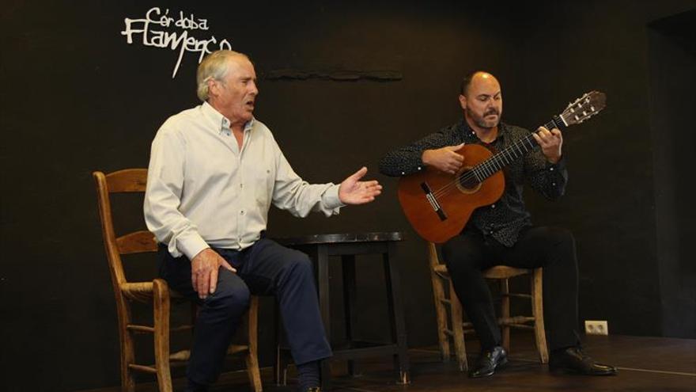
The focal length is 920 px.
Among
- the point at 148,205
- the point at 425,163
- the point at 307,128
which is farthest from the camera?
the point at 307,128

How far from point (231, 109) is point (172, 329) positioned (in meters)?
0.91

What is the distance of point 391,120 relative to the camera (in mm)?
5211

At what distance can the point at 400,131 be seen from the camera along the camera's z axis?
5.24 metres

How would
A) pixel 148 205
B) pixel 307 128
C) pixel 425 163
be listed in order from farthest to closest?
1. pixel 307 128
2. pixel 425 163
3. pixel 148 205

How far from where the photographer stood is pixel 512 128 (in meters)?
4.29

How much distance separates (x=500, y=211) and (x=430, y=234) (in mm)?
330

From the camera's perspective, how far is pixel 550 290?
389 cm

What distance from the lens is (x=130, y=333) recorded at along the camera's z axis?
3633 millimetres

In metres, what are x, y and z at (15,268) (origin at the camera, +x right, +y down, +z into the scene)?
(-1.43, 0.31, 3.96)

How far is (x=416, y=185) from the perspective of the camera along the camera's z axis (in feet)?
13.7

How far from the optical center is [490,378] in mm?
3803

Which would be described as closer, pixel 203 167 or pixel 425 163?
pixel 203 167

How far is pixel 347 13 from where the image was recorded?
16.8 ft

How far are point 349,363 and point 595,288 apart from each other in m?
1.94

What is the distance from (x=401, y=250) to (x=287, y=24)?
1.41 m

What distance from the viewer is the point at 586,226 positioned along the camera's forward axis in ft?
17.9

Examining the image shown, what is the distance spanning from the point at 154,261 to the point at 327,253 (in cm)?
108

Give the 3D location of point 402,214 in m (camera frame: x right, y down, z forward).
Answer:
(0.31, 0.10, 5.25)

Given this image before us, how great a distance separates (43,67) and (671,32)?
3.40 m

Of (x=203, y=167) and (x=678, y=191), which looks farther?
(x=678, y=191)

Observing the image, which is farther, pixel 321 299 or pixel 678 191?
pixel 678 191

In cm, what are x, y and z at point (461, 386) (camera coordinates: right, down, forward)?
(45, 76, 365)
